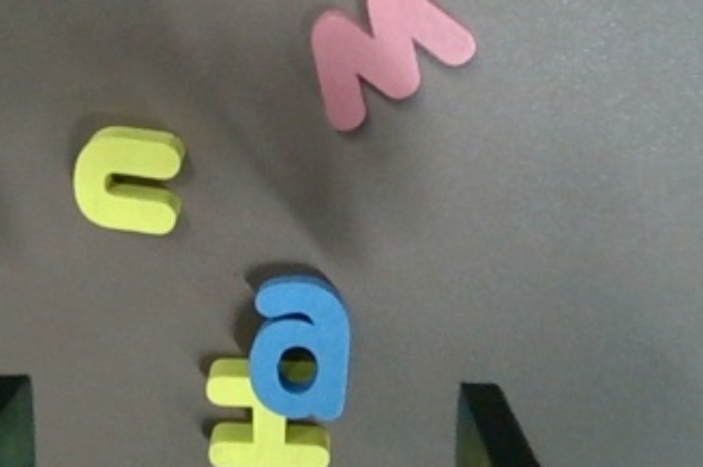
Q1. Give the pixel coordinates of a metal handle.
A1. no metal handle in view

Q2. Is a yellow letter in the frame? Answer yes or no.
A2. yes

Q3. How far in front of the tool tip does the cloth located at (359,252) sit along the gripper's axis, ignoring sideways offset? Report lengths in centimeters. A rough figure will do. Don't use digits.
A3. no cloth in view

